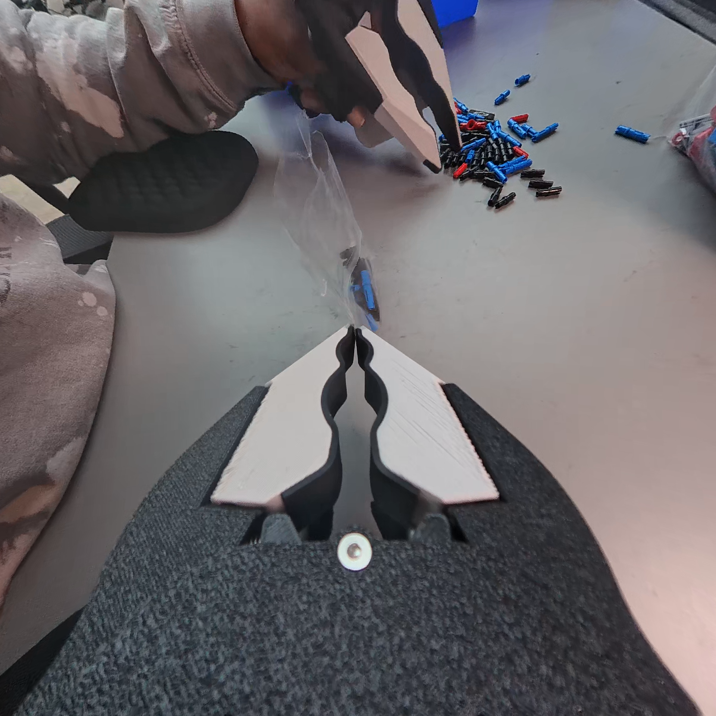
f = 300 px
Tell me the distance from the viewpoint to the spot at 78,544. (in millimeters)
164 millimeters.
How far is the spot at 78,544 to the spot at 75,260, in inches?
10 inches.
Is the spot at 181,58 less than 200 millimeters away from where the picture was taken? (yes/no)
No.
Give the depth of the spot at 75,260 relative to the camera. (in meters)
0.29 meters.
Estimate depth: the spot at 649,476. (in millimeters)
140 millimeters.
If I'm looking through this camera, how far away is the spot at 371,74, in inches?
8 inches.
